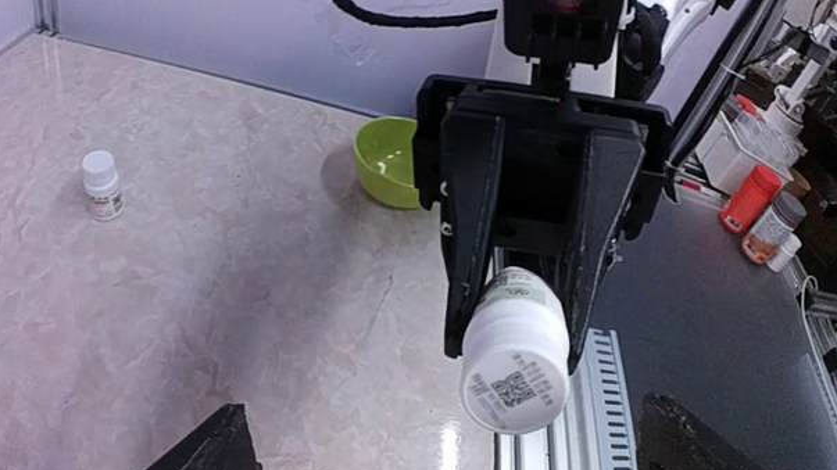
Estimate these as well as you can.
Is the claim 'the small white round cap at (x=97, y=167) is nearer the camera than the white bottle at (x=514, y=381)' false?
yes

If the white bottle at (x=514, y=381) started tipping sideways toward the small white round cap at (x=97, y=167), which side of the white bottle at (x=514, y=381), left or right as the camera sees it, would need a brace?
left

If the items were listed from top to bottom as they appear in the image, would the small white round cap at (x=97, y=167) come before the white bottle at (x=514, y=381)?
yes

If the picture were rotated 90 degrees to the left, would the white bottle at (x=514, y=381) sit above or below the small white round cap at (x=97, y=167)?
above

